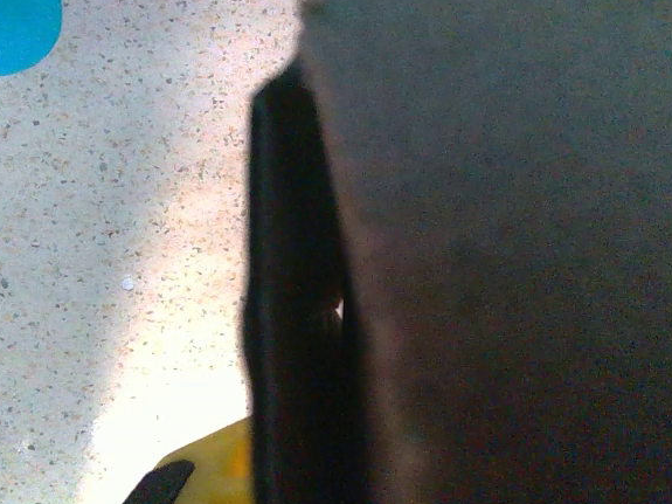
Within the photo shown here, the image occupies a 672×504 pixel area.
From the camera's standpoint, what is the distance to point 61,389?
27.9 centimetres

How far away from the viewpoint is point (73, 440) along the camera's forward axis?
0.945 feet

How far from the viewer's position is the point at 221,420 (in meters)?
0.322

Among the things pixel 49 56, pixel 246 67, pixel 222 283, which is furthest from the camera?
pixel 222 283

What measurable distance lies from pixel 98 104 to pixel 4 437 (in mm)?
206

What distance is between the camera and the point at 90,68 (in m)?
0.249

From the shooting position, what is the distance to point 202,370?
0.309 m

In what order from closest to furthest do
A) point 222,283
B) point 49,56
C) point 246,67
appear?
point 49,56, point 246,67, point 222,283

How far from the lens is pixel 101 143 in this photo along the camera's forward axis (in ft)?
0.848

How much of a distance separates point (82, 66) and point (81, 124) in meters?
0.031

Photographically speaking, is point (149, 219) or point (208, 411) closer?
point (149, 219)

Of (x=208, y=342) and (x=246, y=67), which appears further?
(x=208, y=342)

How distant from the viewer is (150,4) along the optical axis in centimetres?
25.2

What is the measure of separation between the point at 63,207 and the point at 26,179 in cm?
2.3

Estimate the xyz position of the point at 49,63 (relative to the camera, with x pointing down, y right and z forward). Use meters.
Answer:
(-0.101, -0.154, 0.242)

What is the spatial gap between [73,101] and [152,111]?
0.041 meters

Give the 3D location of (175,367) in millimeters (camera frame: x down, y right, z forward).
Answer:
(77, -106, 302)

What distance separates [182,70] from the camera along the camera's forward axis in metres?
0.265

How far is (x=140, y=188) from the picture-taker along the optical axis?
0.271 meters

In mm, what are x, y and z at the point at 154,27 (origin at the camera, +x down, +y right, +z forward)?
(-127, -103, 255)

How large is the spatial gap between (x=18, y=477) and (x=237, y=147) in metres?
0.245

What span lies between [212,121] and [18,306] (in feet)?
0.511

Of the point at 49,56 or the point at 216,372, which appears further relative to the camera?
the point at 216,372
